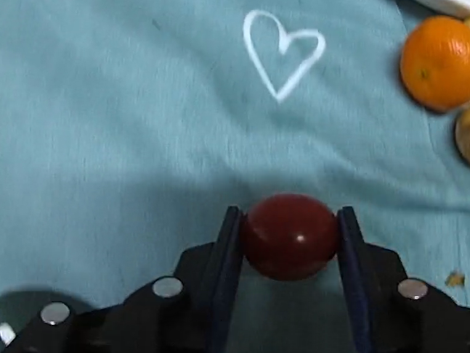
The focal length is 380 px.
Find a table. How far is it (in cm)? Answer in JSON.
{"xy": [72, 37], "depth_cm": 16.3}
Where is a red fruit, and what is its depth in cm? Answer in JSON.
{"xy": [289, 245], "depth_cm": 10.5}
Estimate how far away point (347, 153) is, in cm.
16.4
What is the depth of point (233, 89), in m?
0.168
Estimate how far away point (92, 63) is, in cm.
16.0
